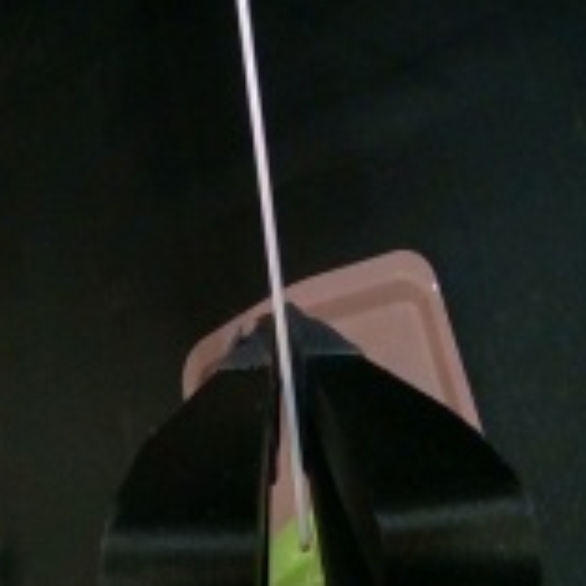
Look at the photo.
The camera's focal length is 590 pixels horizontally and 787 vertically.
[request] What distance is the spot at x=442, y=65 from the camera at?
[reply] ~366 mm.
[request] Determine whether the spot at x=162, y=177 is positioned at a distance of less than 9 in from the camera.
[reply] No.
